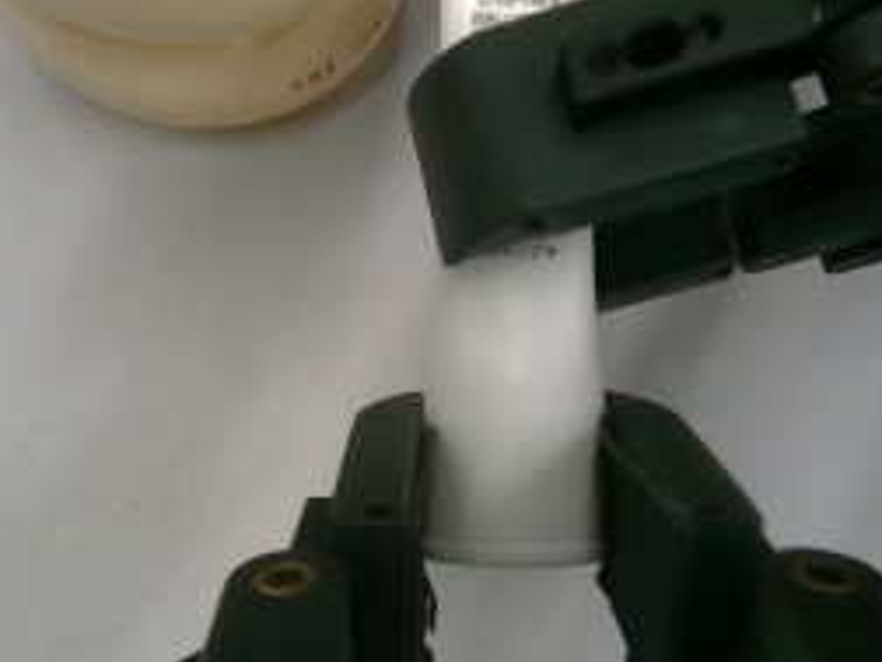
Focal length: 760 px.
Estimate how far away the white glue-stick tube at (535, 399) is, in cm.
8.4
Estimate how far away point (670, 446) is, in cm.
7.9
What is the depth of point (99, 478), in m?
0.176
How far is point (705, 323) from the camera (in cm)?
20.2
